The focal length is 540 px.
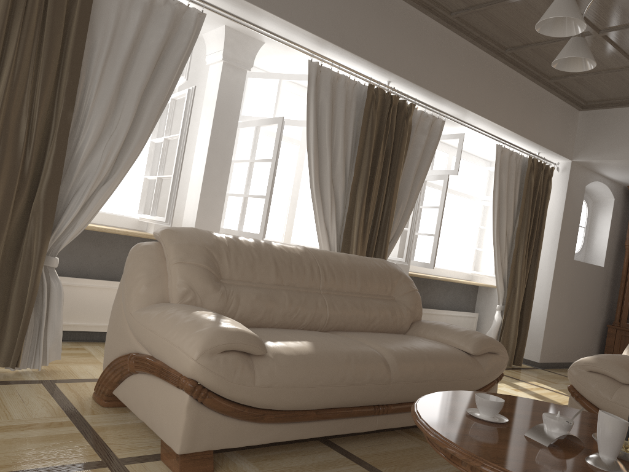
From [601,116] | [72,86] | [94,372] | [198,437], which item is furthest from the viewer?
[601,116]

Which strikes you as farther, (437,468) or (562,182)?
(562,182)

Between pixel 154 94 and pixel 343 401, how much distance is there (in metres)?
2.03

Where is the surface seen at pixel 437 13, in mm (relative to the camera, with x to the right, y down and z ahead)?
(970, -1749, 4291)

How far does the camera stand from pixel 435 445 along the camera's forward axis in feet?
5.95

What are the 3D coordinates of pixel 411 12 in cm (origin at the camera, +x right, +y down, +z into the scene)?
(74, -172, 419)

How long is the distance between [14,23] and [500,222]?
4.54 metres

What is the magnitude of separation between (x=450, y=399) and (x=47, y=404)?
1786 millimetres

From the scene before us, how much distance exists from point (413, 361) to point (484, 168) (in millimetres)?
4524

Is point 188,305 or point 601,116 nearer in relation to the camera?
point 188,305

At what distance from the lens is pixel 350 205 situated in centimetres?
413

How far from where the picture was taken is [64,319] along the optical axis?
3560 mm

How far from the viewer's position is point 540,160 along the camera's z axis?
5787 mm

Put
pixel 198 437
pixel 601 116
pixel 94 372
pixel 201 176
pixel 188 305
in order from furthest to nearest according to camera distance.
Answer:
pixel 601 116 > pixel 201 176 > pixel 94 372 > pixel 188 305 > pixel 198 437

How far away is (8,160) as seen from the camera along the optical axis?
2.68 m

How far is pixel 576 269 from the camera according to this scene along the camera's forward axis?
6.28m

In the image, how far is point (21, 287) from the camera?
110 inches

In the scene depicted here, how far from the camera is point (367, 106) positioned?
4.15 metres

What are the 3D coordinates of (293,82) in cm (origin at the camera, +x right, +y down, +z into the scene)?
(-19, -135, 480)

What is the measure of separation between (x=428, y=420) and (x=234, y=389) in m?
0.71

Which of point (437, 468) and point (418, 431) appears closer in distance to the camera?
point (437, 468)

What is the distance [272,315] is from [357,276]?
0.72 meters

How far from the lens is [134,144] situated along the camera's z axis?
313 centimetres
